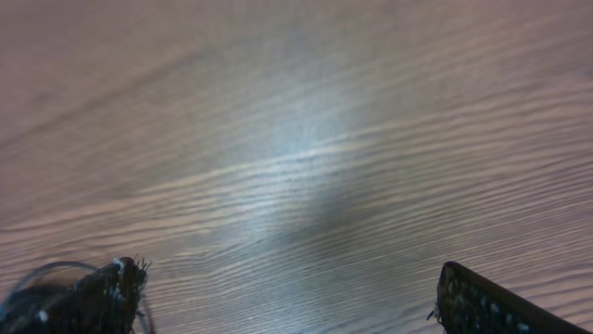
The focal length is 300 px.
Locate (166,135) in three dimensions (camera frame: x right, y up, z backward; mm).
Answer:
(-124, 29, -292)

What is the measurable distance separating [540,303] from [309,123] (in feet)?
0.854

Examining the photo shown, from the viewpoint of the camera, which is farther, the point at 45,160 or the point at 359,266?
the point at 45,160

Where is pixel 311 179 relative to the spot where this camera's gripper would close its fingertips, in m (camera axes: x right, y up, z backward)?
(0.017, 0.022, -0.186)

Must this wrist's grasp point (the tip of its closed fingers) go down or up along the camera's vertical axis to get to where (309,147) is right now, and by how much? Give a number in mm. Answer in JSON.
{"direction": "up", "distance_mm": 51}

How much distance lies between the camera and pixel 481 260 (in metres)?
0.268

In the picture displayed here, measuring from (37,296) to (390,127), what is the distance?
1.205 feet

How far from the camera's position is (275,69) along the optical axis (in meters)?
0.288

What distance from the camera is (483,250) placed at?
0.268 m

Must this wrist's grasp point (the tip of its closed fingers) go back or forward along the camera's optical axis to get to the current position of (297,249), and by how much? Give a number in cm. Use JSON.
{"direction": "forward", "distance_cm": 18.4}

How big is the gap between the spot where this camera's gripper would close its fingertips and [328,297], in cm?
20.2

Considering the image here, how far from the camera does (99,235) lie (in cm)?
29.2

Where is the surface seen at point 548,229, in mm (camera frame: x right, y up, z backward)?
(227, -57, -265)

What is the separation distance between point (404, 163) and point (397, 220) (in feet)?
0.171

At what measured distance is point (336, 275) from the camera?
0.275 m

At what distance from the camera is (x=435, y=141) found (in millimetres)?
275

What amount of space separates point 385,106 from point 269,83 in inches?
4.42

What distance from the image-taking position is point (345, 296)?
274 millimetres

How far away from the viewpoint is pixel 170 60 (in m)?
0.296

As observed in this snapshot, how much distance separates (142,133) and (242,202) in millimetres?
121

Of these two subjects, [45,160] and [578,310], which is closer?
[578,310]

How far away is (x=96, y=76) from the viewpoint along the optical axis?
0.984 feet

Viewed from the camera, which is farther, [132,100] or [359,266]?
[132,100]

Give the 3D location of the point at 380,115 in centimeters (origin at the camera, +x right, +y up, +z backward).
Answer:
(8.1, 4.7, -28.0)

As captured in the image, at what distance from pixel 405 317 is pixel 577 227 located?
17.2 centimetres
